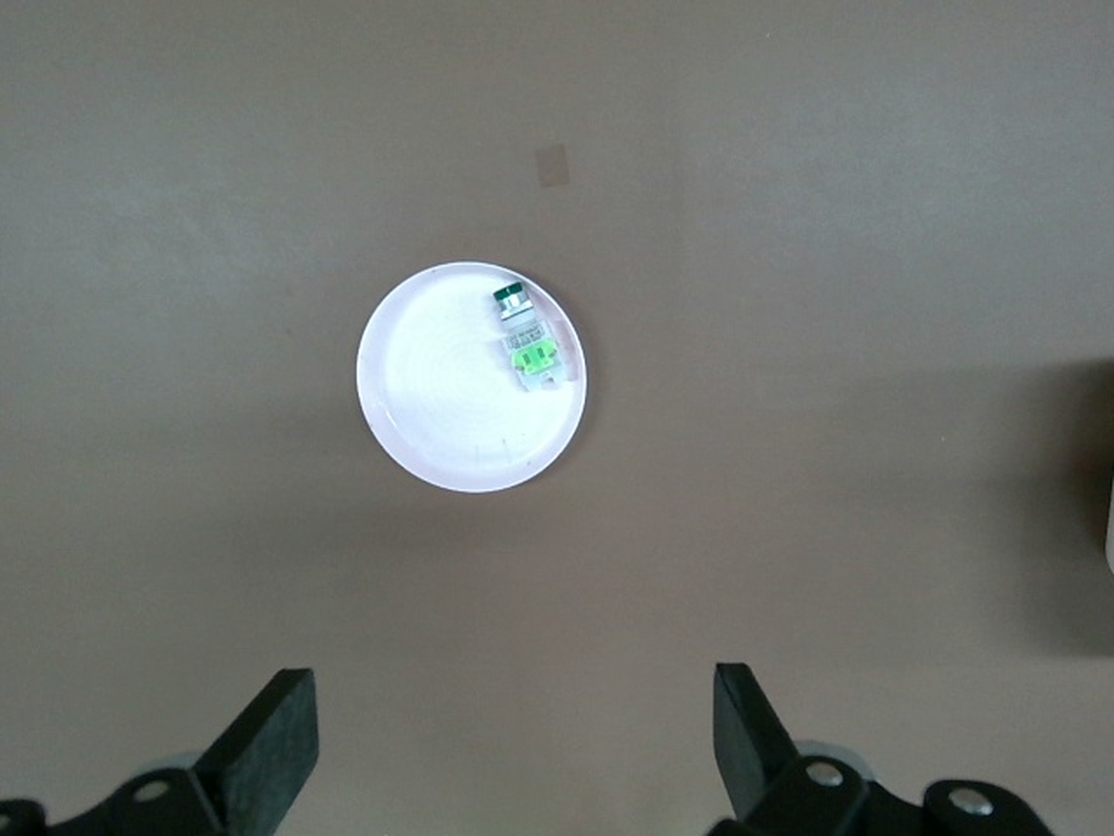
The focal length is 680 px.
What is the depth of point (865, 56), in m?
0.487
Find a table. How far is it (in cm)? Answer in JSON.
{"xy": [516, 699], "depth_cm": 61.6}
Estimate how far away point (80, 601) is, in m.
0.624
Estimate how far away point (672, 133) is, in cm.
50.7
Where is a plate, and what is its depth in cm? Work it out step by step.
Position in the image: (437, 411)
Edges: (357, 377), (587, 377)
Apparent span = 587 - 357 = 230 px
Physical span ≈ 18.6 cm
Distance from the camera = focal length · physical span / apparent span = 680 · 18.6 / 230 = 55.0 cm
